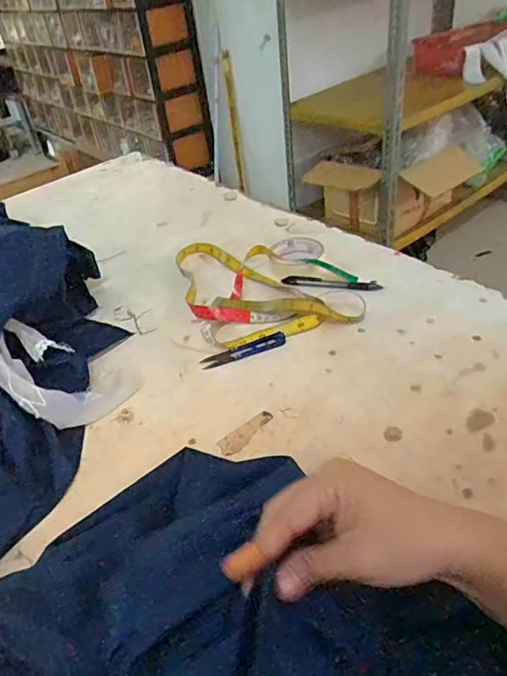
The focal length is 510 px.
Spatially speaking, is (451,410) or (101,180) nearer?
(451,410)

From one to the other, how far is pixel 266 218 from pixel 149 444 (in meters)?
0.50

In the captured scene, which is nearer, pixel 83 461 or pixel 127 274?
pixel 83 461

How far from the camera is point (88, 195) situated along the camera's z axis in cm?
107.6

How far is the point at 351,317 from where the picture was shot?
2.095 ft

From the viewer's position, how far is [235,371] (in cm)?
59.5

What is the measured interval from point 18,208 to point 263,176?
128.0 centimetres

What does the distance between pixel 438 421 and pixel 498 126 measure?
2.00 metres

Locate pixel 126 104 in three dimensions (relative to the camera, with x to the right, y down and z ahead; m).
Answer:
(-0.586, -1.081, 2.314)

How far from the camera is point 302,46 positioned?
1.67 m

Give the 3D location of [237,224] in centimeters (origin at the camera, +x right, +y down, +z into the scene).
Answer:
(-2.7, -19.7, 88.0)

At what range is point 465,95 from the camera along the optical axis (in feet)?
6.10

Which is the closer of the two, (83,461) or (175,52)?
(83,461)

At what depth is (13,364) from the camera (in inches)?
23.19

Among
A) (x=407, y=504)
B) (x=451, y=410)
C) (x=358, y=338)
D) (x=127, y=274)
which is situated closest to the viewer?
(x=407, y=504)

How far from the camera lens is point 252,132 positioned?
2.05 metres

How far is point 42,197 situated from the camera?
108.8 centimetres

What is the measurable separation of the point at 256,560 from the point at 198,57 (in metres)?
2.24

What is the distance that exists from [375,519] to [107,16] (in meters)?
2.43

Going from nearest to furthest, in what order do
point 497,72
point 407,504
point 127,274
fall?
point 407,504
point 127,274
point 497,72

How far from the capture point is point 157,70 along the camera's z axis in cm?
202.7

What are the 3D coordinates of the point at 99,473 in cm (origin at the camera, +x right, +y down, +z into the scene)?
(-15.1, 13.3, 50.3)

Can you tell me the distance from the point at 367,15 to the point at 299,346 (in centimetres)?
128.4
